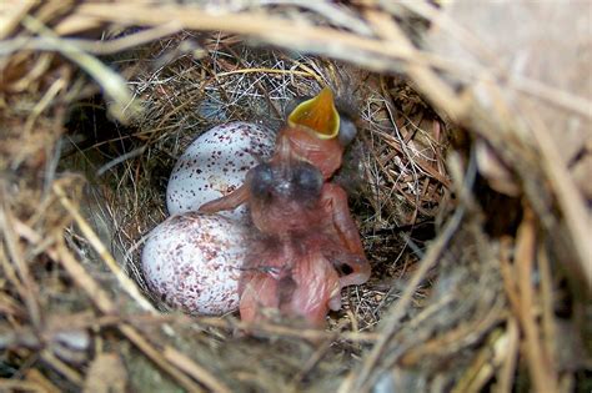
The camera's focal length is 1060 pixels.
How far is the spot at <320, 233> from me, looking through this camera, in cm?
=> 15.2 cm, roughly.
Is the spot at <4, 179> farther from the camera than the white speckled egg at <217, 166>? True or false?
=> false
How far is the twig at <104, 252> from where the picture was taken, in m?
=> The depth is 0.123 m.
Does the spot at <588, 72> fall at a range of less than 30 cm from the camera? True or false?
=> true
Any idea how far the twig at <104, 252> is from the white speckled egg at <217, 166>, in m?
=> They're about 0.040 m apart.
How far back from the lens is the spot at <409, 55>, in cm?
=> Looks like 10.9 cm.
